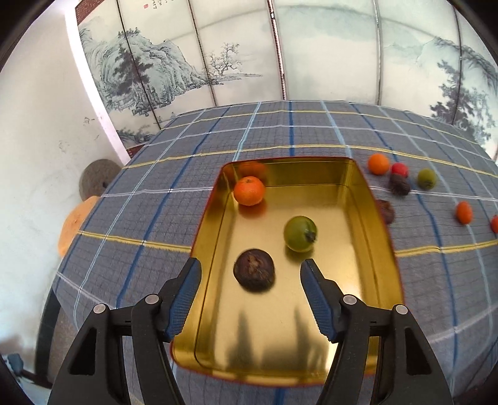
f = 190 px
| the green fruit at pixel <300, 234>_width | 34 mm |
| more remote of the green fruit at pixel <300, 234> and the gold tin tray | the gold tin tray |
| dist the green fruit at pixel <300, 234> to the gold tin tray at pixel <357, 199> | 99 mm |
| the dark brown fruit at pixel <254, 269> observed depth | 167 mm |
